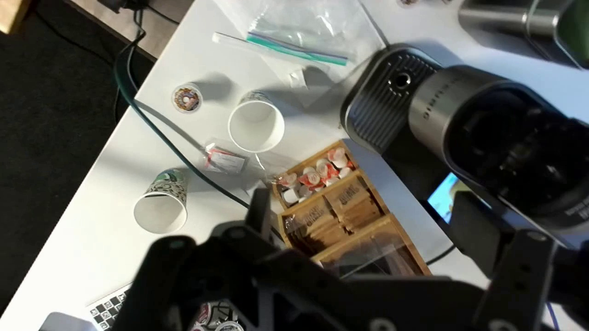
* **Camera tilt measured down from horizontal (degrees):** 61
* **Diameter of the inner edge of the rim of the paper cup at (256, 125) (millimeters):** 82
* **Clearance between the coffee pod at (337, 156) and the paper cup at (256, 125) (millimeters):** 138
